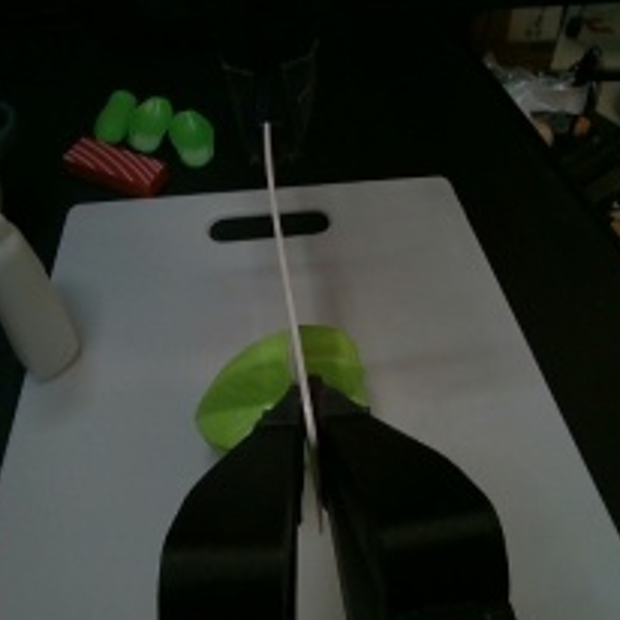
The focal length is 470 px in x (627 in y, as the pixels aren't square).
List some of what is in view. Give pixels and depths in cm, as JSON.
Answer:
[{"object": "white bottle", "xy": [28, 290], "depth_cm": 20.5}, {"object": "white cutting board", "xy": [486, 392], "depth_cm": 23.1}]

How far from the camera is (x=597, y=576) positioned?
0.601ft

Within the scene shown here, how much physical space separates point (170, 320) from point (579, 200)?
27.5 cm

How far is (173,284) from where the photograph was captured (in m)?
0.264

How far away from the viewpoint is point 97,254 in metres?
0.276

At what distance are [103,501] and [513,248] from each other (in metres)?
0.250

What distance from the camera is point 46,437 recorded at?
0.208m

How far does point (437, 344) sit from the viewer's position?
0.247 metres

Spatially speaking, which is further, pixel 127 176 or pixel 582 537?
pixel 127 176

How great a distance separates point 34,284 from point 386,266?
0.183 metres

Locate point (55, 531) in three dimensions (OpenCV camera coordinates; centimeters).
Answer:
(-10.3, 6.7, 18.5)

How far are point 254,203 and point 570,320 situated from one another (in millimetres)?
193

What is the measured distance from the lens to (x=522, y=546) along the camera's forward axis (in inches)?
7.42

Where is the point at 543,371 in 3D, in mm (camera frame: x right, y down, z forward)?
(118, 24, 240)

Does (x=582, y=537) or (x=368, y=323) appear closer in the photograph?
(x=582, y=537)

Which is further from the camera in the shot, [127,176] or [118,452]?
[127,176]

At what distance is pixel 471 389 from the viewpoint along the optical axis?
0.231 m

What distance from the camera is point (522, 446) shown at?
21.5 cm
